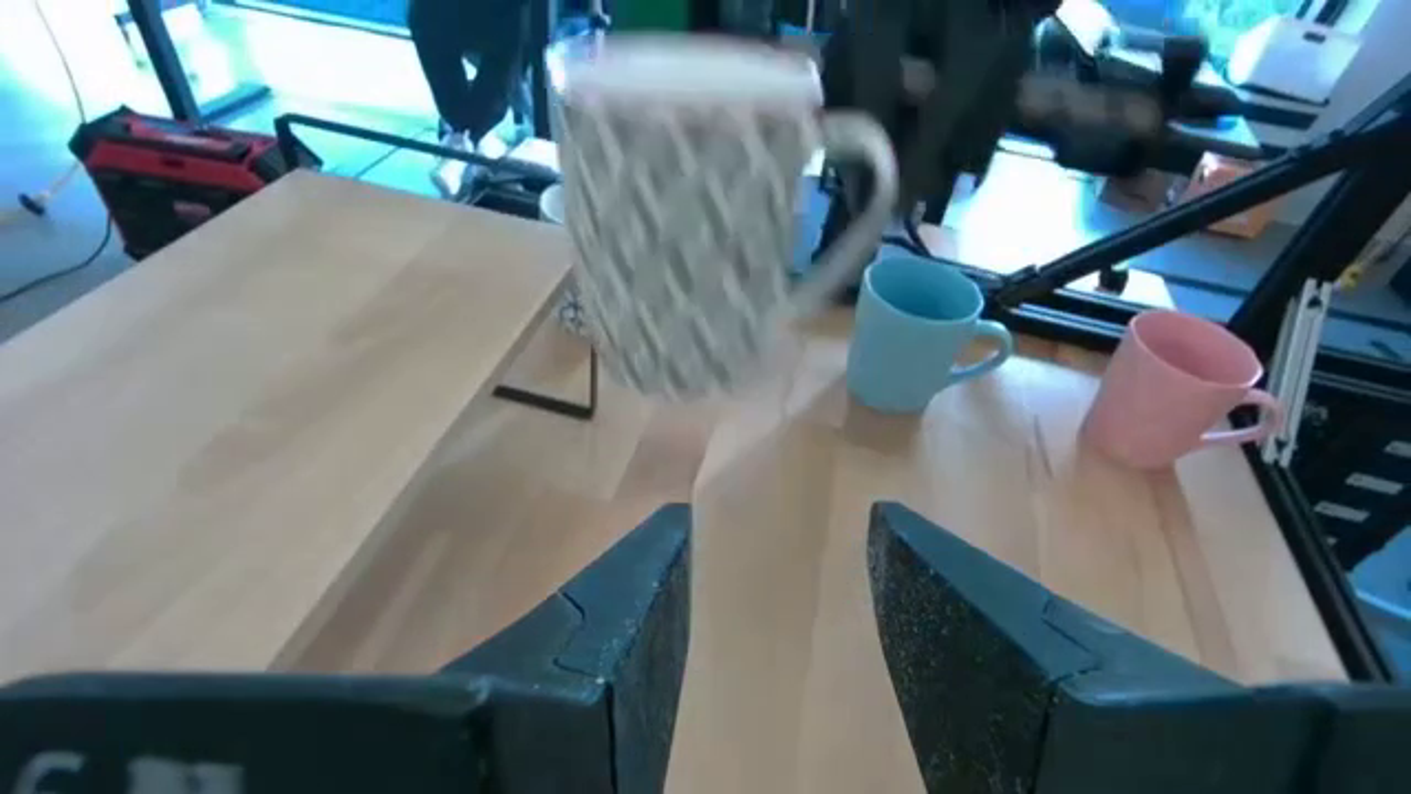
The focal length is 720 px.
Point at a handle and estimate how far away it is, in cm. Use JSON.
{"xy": [1257, 398], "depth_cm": 50.5}
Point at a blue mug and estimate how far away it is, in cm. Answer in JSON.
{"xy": [918, 323], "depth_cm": 49.9}
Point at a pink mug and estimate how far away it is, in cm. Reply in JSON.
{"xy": [1178, 378], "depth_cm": 49.3}
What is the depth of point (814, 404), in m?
0.565
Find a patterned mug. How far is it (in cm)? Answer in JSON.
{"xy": [693, 124], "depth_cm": 19.5}
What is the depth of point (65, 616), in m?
0.226
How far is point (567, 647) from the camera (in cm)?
6.3
